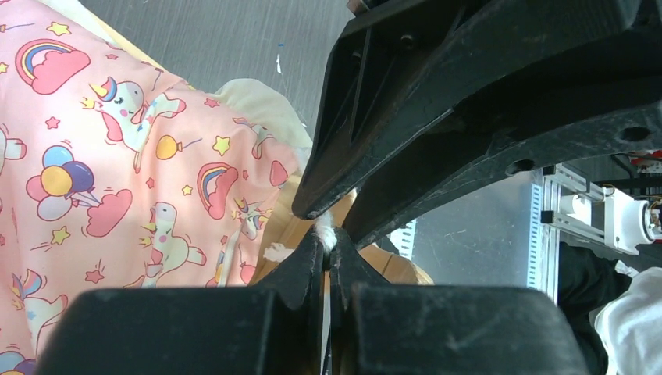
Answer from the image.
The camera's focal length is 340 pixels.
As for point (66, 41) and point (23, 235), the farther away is point (66, 41).
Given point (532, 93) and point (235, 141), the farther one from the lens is point (235, 141).
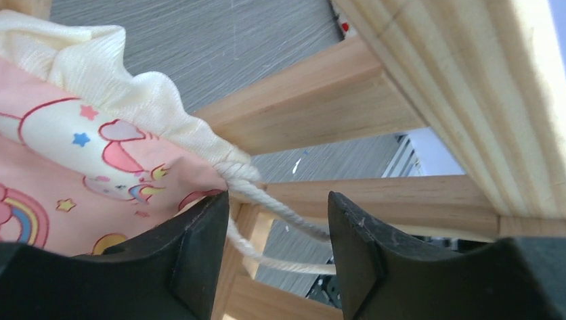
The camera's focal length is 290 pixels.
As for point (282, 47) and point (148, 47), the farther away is point (282, 47).
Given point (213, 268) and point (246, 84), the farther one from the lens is point (246, 84).
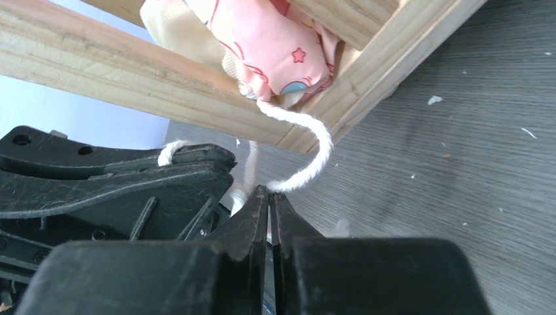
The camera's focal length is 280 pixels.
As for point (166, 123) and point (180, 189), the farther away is point (166, 123).
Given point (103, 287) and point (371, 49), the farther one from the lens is point (371, 49).
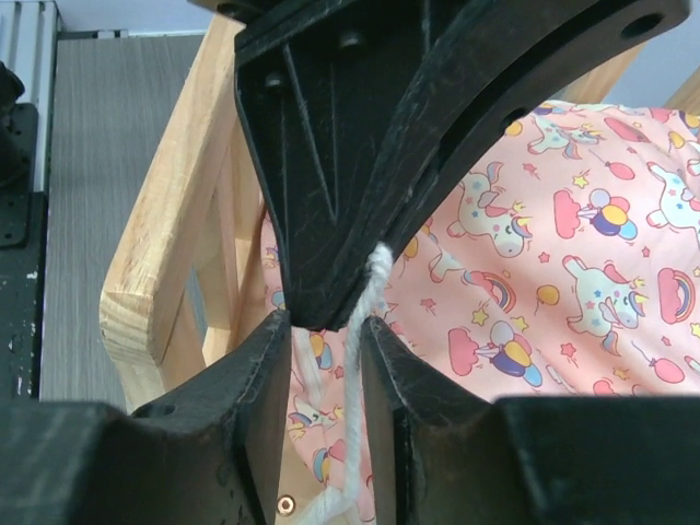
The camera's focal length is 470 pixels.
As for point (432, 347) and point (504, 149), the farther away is point (504, 149).
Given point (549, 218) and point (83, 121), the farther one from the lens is point (83, 121).
